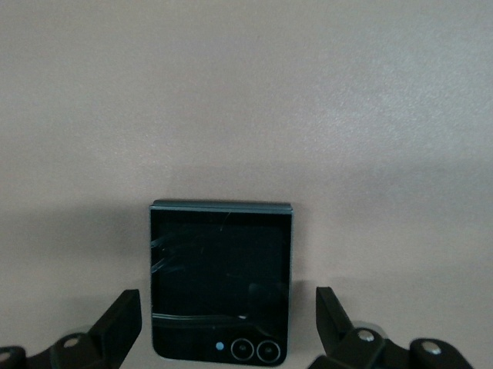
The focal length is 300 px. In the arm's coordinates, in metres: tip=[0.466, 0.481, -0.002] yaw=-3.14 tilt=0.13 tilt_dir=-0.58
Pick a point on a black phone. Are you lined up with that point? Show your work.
Black phone: pixel (219, 280)
Going straight down, the gripper lands at: (228, 294)
Error right in the image ≈ -0.002 m
Error up in the image ≈ 0.013 m
Image right, in the arm's axes = (cos(yaw), sin(yaw)) = (cos(-3.14), sin(-3.14)) = (-1.000, -0.002)
Image up, in the arm's axes = (-sin(yaw), cos(yaw)) = (0.002, -1.000)
Move = error right * image right + error up * image up = -0.002 * (-1.000, -0.002) + 0.013 * (0.002, -1.000) = (0.002, -0.013) m
Goal = tip + move = (0.466, 0.481) + (0.002, -0.013) = (0.468, 0.468) m
Distance to move = sqrt(0.002^2 + (-0.013)^2) = 0.013 m
Lined up (within 0.02 m)? 0.013 < 0.02, so yes
